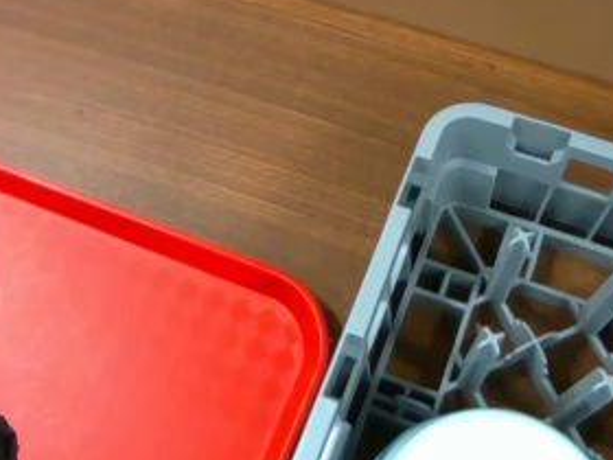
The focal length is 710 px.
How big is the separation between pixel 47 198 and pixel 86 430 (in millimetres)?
146

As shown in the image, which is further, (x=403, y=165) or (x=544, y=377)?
(x=403, y=165)

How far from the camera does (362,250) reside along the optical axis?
0.435 metres

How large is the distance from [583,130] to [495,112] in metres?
0.139

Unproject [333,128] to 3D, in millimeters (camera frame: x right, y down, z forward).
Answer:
(19, -68, 472)

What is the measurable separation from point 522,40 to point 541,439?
0.946 ft

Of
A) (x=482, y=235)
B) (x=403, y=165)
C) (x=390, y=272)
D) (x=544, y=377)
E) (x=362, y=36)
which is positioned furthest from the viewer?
(x=362, y=36)

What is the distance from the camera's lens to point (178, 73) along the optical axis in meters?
0.501

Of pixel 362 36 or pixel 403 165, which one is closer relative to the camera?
pixel 403 165

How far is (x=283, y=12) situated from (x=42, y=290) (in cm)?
25.3

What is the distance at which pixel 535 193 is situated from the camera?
385 mm

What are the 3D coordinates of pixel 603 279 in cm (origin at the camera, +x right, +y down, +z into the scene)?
(17.5, 2.9, 40.9)

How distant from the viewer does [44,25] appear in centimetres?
52.9

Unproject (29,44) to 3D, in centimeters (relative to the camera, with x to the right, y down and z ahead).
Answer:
(-20.0, -13.5, 52.2)

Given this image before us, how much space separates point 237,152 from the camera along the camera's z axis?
47.1 centimetres

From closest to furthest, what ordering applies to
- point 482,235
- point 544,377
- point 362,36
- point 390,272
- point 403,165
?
point 390,272
point 544,377
point 482,235
point 403,165
point 362,36

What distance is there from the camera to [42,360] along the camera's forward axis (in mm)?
419

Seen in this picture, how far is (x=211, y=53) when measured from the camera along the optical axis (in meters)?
0.507

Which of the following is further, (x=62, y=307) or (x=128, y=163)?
(x=128, y=163)

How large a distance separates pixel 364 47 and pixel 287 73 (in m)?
0.058

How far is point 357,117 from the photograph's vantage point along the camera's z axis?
18.71 inches

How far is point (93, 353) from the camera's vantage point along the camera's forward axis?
41.8 centimetres

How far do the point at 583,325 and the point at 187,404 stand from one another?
224 mm
